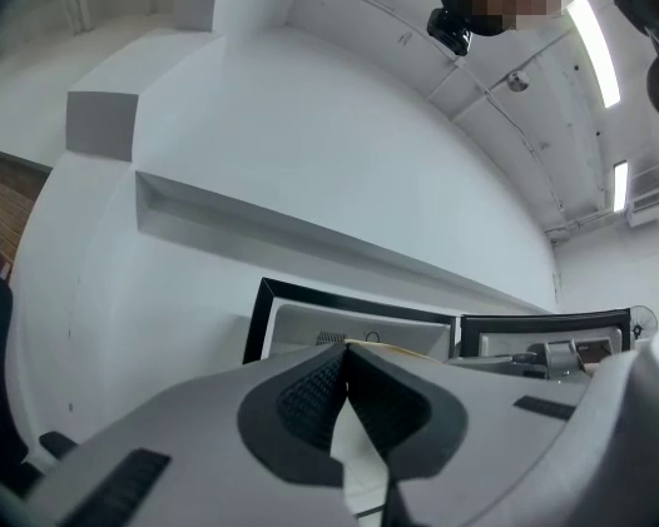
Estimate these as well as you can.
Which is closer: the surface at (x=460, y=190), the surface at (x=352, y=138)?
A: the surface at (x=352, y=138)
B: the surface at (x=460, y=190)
A: the surface at (x=352, y=138)
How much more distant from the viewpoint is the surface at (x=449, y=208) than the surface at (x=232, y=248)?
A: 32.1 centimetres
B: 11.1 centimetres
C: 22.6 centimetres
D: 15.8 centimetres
A: 32.1 centimetres
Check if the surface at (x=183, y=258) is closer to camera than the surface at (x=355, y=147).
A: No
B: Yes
B: Yes
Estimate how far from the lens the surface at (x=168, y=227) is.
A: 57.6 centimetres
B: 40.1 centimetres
A: 57.6 centimetres
